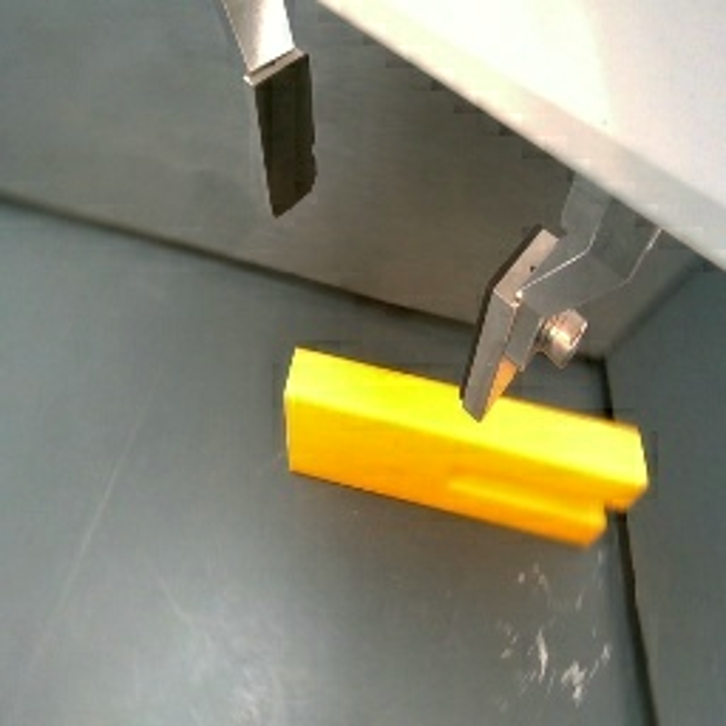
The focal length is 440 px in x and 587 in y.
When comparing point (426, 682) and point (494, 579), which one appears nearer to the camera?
point (426, 682)

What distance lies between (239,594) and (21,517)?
0.350ft

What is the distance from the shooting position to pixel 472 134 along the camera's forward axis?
0.252 metres

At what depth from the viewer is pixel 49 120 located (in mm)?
281

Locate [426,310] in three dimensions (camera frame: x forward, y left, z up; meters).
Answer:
(0.269, -0.044, 0.024)

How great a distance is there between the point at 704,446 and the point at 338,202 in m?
0.210

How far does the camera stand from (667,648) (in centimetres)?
18.1

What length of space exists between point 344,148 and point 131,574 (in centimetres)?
20.1

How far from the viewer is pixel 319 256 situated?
272mm

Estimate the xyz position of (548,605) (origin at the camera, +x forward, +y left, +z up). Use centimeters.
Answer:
(20.3, -9.0, -8.4)

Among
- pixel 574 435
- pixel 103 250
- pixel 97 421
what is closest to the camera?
pixel 574 435

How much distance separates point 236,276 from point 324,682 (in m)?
0.184

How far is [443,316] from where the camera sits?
0.269 m

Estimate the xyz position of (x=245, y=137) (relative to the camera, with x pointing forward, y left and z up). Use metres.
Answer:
(0.267, 0.066, 0.103)

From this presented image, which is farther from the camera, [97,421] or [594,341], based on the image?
[594,341]

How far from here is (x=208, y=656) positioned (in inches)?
7.21

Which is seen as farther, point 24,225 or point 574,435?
point 24,225

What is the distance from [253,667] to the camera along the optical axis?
7.19 inches

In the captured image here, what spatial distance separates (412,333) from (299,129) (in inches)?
5.91

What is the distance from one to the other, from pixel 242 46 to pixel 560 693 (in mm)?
218

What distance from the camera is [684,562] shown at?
191 mm

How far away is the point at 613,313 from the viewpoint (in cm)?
25.7

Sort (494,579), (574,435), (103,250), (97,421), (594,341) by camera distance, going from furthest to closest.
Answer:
1. (103,250)
2. (594,341)
3. (97,421)
4. (494,579)
5. (574,435)
